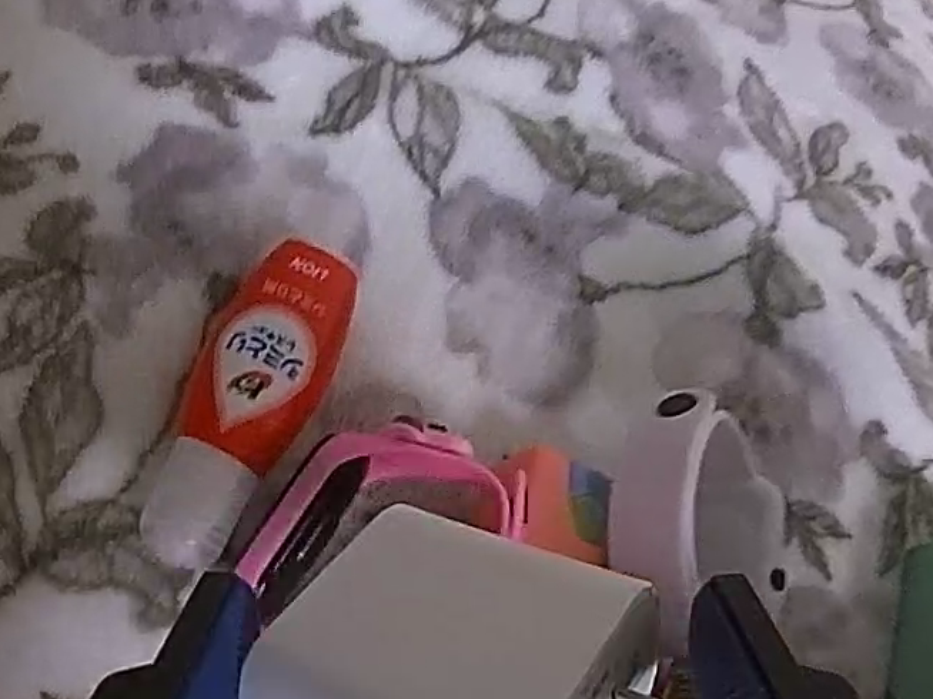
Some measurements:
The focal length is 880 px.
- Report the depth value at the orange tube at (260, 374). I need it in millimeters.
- 180 millimeters
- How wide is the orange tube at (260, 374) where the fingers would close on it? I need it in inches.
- 1.1 inches
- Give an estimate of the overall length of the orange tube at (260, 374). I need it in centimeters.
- 7.6 centimeters
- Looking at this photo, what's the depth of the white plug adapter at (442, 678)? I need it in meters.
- 0.098 meters
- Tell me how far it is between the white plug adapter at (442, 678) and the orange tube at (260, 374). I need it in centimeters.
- 9.8 centimeters
